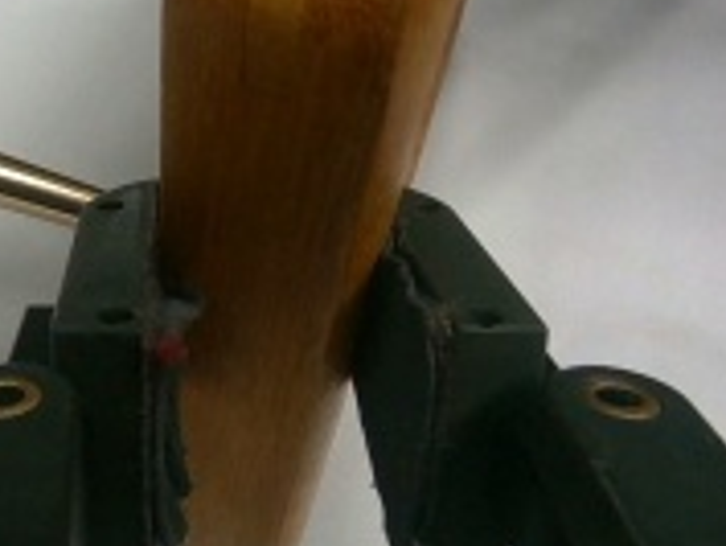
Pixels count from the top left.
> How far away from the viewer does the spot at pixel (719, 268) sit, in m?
Around 0.233 m
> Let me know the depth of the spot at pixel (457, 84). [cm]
Around 25.0 cm
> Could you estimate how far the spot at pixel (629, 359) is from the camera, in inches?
Around 8.2 in
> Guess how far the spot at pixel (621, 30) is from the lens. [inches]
Around 11.3 in
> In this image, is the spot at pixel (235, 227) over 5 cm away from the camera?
Yes
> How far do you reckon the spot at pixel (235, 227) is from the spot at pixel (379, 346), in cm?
Around 2.0 cm
